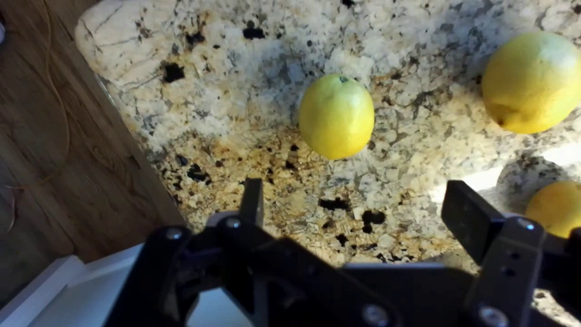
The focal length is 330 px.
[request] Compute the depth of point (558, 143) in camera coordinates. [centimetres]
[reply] It's about 28.5 centimetres away.
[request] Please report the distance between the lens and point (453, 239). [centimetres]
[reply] Depth: 32.9 centimetres.
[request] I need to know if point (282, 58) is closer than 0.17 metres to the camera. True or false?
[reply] false
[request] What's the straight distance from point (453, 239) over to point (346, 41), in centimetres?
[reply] Best guess: 21.7 centimetres.
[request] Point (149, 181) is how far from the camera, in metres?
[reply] Roughly 1.411 metres.
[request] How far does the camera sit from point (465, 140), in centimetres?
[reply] 28.9 centimetres or so.
